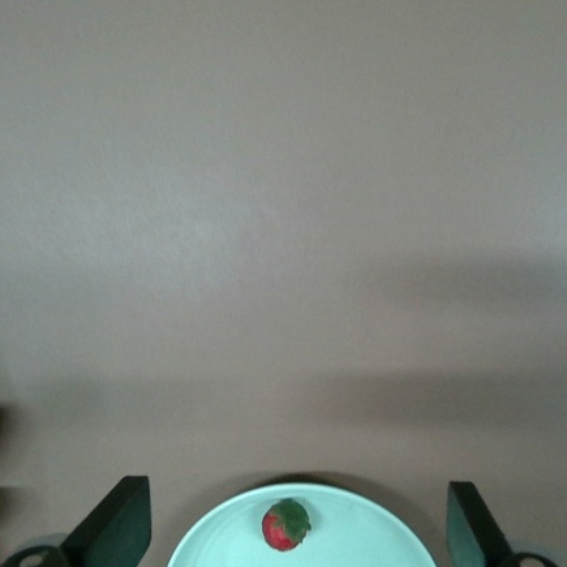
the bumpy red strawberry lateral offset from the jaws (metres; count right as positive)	-0.02
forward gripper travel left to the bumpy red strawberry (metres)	0.16
